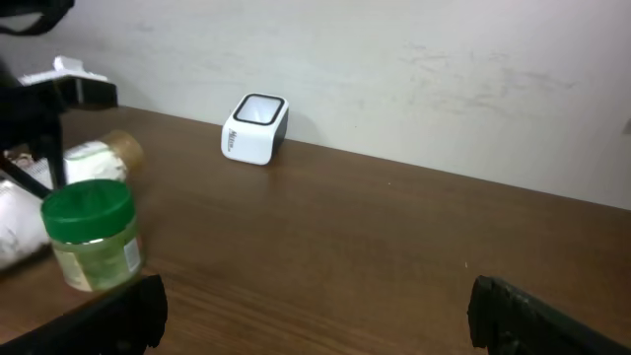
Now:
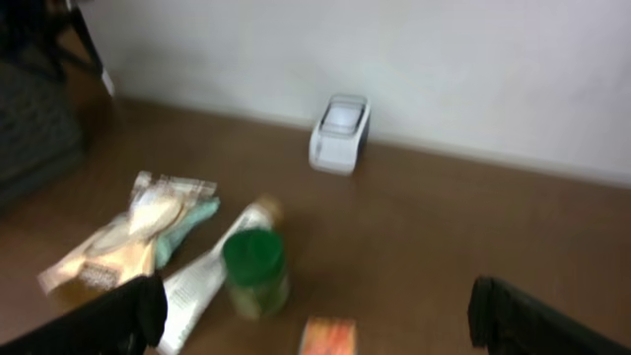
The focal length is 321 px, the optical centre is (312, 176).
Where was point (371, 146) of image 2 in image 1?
[288, 146]
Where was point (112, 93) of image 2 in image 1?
out of view
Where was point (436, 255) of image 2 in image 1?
[352, 242]
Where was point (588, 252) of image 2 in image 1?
[489, 239]
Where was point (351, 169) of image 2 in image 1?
[267, 160]
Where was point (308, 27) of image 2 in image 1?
[228, 16]
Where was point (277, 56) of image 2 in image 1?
[193, 45]
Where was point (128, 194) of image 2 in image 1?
out of view
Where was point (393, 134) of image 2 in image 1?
[312, 136]
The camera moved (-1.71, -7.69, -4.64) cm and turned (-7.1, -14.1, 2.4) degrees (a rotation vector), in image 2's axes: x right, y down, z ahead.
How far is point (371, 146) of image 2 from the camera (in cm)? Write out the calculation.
In image 1: (288, 146)
Lens distortion: small
Corrected for the turn = (288, 146) rotated by (7.1, 14.1, -2.4) degrees = (366, 104)
Parallax in y = 104 − 146 = -42 px
Pixels from centre = 104 − 176 = -72 px
Depth = (focal length × move down − pixels from centre × move ahead) / parallax = (321 × (-7.69) − (-72) × (-4.64)) / (-42) = (-2468.49 − 334.08) / (-42) = -2802.57 / (-42) = 66.7 cm
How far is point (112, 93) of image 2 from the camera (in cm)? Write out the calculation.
In image 1: out of view, so can't triangulate
Depth by eye ≈ 99.7 cm
